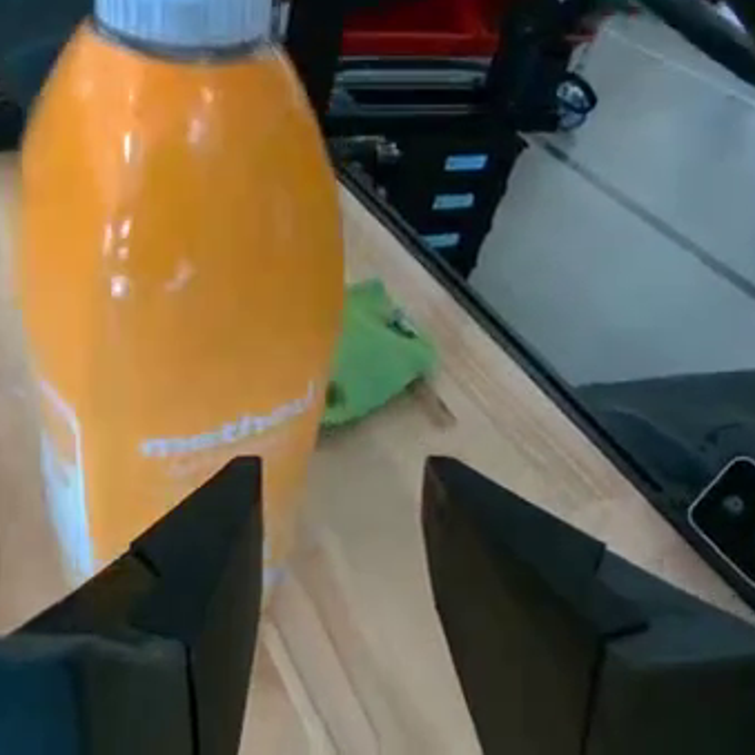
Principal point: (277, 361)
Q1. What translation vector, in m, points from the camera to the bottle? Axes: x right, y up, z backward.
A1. (-0.019, 0.016, -0.138)

